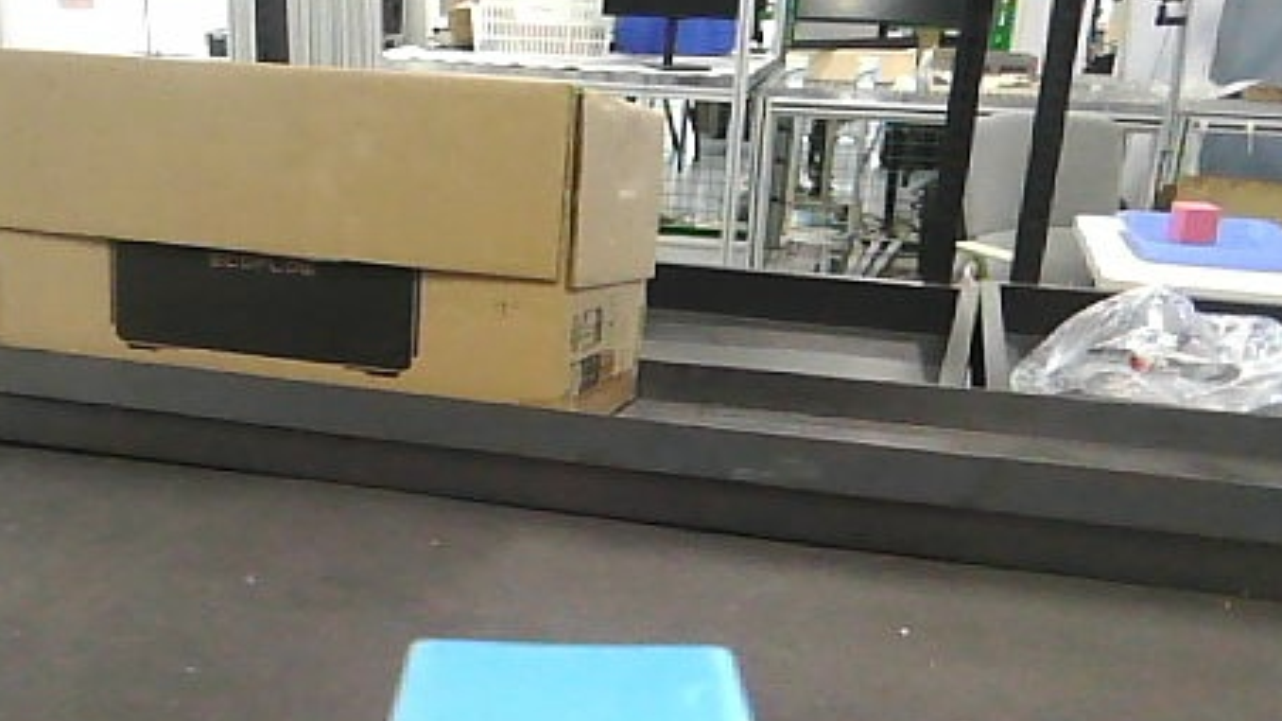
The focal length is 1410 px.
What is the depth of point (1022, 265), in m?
1.827
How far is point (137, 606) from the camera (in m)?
0.835
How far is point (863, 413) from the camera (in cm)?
114.0
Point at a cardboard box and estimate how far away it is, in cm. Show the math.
Pixel: (372, 228)
Edge pixels: (294, 376), (322, 68)
Size in the image = √((322 − 294)² + (376 − 68)²) = 309 px
Actual size ≈ 21.4 cm
Distance from the camera = focal length × actual size / size in the image = 1410 × 21.4 / 309 = 97.7 cm
